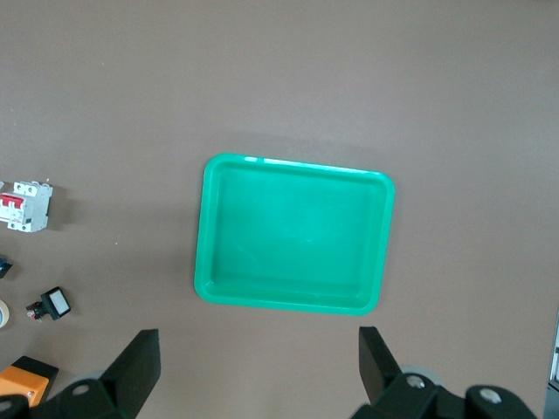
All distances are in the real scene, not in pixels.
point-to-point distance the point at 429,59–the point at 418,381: 63cm
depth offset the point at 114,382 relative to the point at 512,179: -52cm
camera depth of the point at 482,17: 59cm
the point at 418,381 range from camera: 10cm
